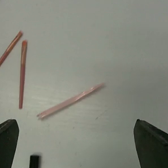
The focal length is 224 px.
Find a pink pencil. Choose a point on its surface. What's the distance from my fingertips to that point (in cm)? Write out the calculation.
Where the fingertips would meet: pixel (75, 124), depth ~ 14.9 cm
Pink pencil: pixel (70, 101), depth ~ 33.0 cm
Ahead = object depth - fingertip depth = 33.0 - 14.9 = 18.1 cm
Right of the fingertips ~ -0.7 cm
Down from the fingertips ~ -1.0 cm
Straight-line distance = sqrt(ahead**2 + right**2 + down**2) = sqrt(18.1**2 + (-0.7)**2 + (-1.0)**2) = 18.1 cm
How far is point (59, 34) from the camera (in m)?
0.35
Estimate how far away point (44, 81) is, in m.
0.34
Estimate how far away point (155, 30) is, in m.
0.34
